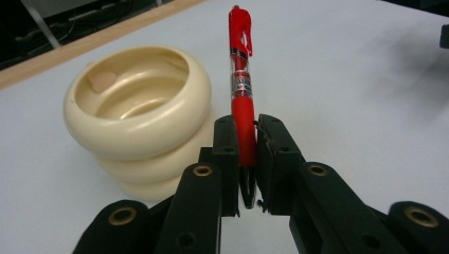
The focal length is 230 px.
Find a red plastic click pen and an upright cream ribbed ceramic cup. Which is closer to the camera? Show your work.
Red plastic click pen: pixel (240, 89), depth ≈ 11.0 cm
Upright cream ribbed ceramic cup: pixel (138, 118), depth ≈ 13.6 cm
Compare the depths: 11.0 < 13.6
Closer to the camera: red plastic click pen
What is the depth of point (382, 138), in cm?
23.3
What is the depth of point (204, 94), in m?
0.155
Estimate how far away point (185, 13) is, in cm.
43.2
